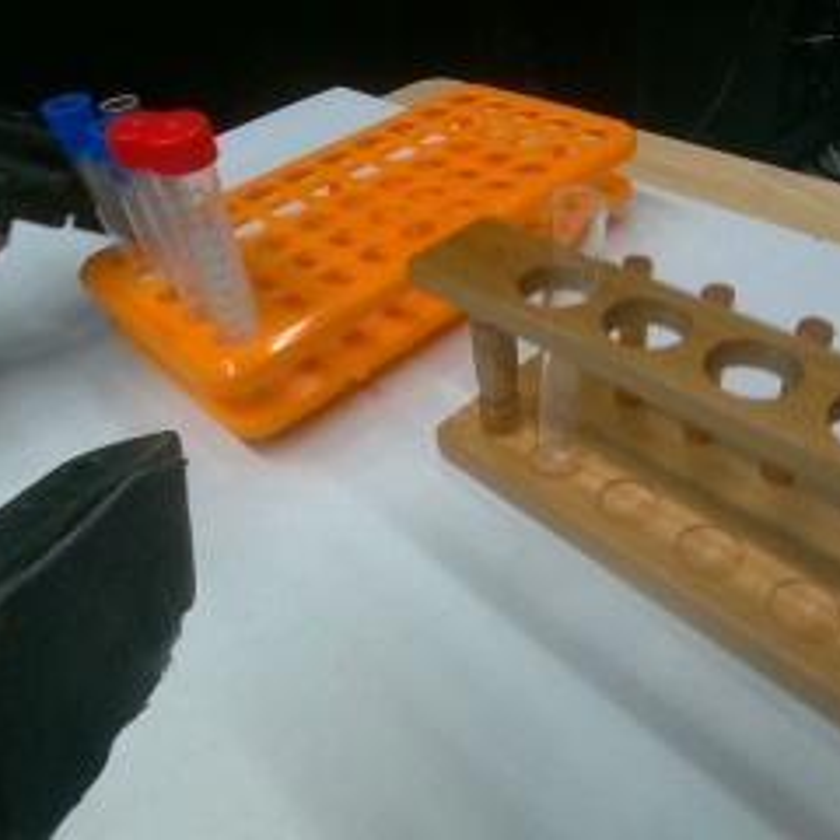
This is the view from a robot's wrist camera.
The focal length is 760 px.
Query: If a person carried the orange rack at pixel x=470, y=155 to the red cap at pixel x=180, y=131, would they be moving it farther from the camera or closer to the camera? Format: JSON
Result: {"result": "closer"}
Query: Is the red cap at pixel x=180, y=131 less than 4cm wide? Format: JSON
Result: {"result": true}
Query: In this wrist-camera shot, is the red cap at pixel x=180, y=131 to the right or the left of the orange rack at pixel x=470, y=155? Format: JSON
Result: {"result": "left"}
